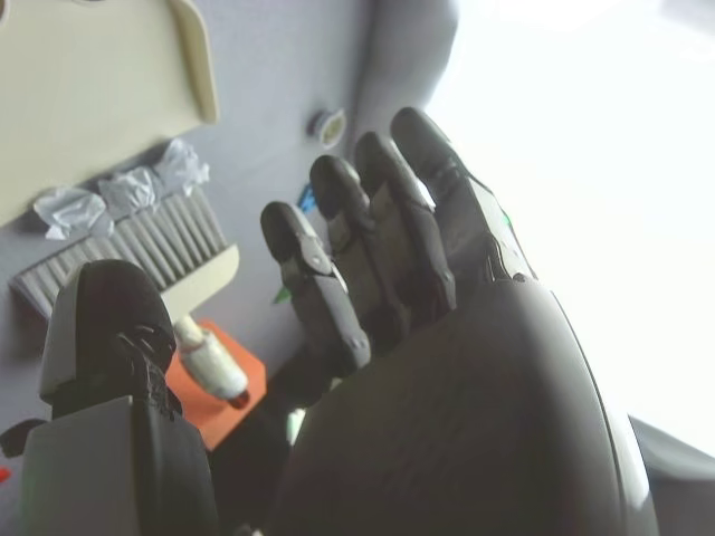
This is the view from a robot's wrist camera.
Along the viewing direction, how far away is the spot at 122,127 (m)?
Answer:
~0.228 metres
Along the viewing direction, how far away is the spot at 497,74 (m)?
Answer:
~0.362 metres
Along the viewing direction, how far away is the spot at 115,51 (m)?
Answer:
~0.199 metres
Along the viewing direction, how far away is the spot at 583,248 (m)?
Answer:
~0.456 metres
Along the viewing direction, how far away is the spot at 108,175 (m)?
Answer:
~0.240 metres
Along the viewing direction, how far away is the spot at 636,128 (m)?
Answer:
~0.337 metres
